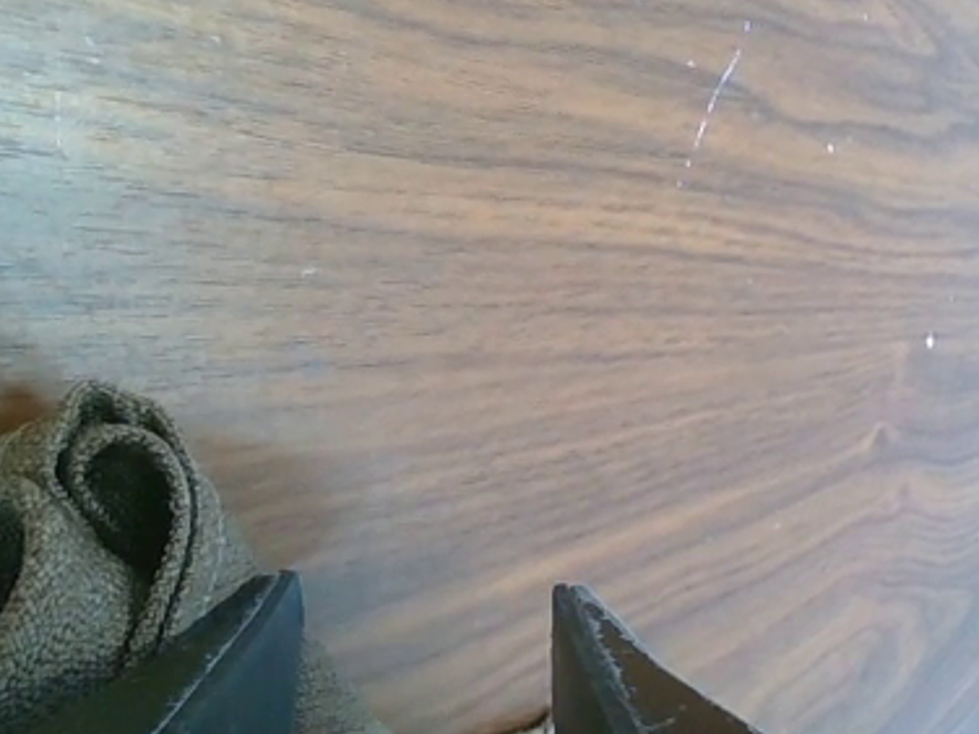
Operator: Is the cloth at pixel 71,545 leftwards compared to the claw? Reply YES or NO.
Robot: YES
